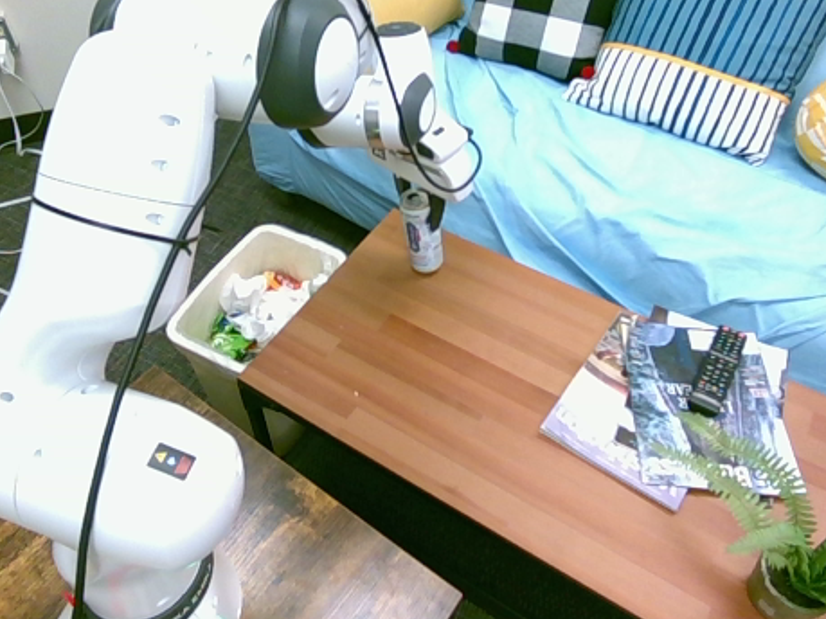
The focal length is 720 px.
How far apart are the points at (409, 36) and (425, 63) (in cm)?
4.7
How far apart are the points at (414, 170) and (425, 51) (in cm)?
19.6
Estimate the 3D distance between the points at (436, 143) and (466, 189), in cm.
9.2
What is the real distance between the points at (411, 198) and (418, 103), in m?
0.298
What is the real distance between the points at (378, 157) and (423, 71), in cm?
23.2
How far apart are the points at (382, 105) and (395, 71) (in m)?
0.051
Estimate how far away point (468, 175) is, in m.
1.035
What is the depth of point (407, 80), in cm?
90.1
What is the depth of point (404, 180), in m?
1.141
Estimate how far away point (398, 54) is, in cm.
91.3
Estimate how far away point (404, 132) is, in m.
0.897
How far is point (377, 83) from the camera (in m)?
0.902
